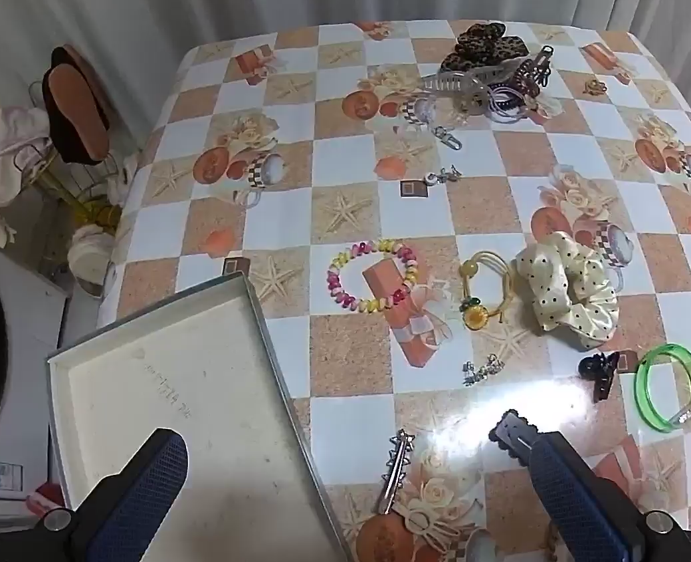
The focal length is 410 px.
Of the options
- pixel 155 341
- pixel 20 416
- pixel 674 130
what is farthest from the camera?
pixel 20 416

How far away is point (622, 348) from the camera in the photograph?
29.1cm

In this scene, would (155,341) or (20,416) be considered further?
(20,416)

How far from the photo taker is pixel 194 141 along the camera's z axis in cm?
43.9

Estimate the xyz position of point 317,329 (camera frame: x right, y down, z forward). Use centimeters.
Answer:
(-2.2, 3.9, 32.8)

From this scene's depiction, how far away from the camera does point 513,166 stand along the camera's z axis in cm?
38.1

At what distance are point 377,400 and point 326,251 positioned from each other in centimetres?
13.5

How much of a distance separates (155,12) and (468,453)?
2.932ft

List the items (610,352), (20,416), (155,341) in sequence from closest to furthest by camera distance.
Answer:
(610,352) < (155,341) < (20,416)

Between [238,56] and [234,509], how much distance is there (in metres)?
0.558

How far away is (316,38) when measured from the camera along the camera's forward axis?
519 millimetres

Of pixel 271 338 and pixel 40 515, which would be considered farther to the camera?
pixel 40 515

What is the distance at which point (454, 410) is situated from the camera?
289 millimetres

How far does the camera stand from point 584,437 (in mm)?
265

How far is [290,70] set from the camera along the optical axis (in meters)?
0.485

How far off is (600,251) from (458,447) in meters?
0.224

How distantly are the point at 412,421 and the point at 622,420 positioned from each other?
0.179m

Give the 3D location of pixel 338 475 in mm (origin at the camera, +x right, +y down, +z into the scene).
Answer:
(-6, 142, 277)

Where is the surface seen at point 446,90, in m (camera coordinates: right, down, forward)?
(0.116, -0.226, 0.439)

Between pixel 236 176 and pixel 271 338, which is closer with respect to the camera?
pixel 271 338

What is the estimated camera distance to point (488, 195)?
36.8 centimetres

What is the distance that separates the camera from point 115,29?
2.001 ft

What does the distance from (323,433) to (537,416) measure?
0.165m
